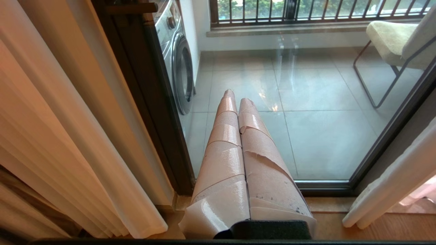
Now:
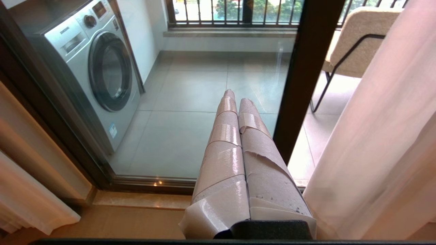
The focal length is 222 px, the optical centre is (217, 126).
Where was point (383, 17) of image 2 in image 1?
out of view
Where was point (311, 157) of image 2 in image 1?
hidden
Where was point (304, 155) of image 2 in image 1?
hidden
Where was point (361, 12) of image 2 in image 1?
out of view
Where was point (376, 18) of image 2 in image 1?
out of view
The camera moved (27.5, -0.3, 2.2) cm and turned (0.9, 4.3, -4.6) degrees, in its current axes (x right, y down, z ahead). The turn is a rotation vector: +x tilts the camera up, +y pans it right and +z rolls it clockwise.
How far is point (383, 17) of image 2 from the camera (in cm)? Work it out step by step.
Same point in image 1: out of view, so can't triangulate
Depth ≈ 109.1 cm
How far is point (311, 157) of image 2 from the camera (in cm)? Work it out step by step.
Same point in image 1: hidden, so can't triangulate
Depth ≈ 148.0 cm
